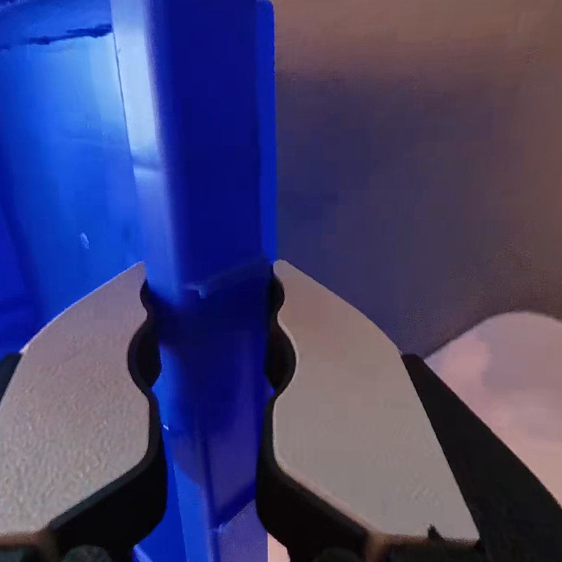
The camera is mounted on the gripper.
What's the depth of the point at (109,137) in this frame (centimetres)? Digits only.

17.8

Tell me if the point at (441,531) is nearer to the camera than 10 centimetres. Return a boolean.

True

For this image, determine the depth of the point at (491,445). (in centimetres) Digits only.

8.0

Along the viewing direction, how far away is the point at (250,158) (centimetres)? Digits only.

10.4

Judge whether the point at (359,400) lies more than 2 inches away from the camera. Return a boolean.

True

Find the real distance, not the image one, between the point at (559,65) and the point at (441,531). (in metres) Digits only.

0.133

